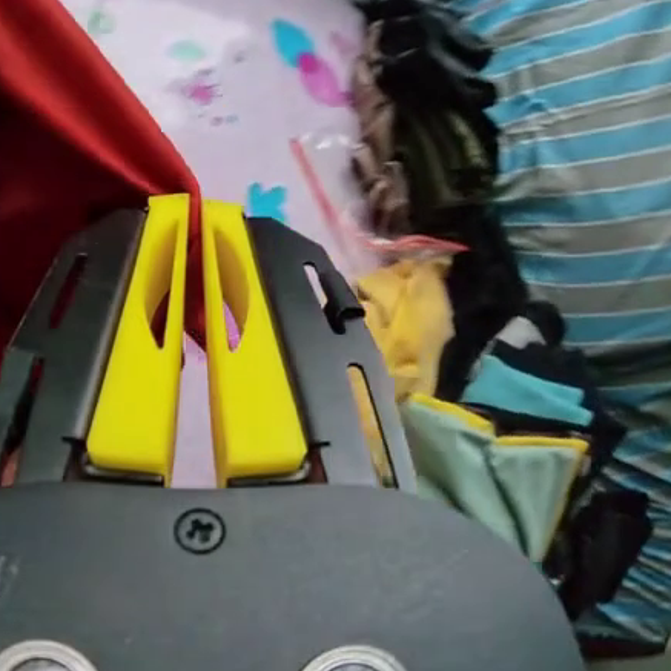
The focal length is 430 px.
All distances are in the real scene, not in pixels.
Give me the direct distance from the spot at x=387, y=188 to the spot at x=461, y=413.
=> 425 millimeters
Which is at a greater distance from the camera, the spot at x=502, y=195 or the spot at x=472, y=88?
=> the spot at x=502, y=195
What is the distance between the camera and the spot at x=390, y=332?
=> 768 millimeters
